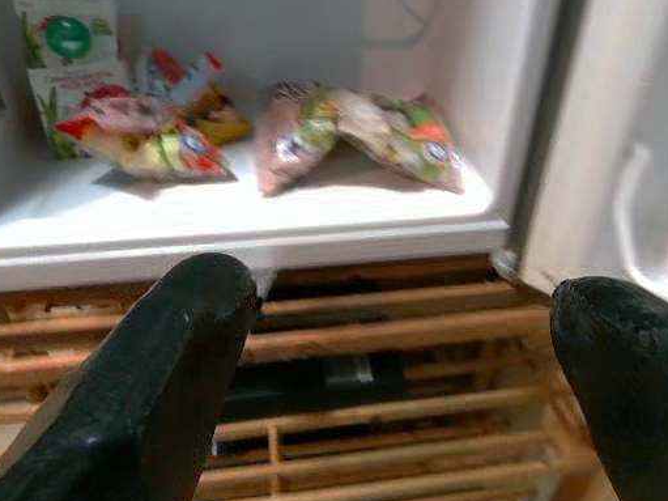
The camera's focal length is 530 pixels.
[INFO] depth to the green-and-white carton near (68, 45): 0.40 m
[INFO] the bottom shelf near (139, 213) distance from lens: 0.35 m
[INFO] far object point (69, 185) vs point (367, 304): Point (69, 185)
[INFO] point (353, 313) depth value: 0.34 m
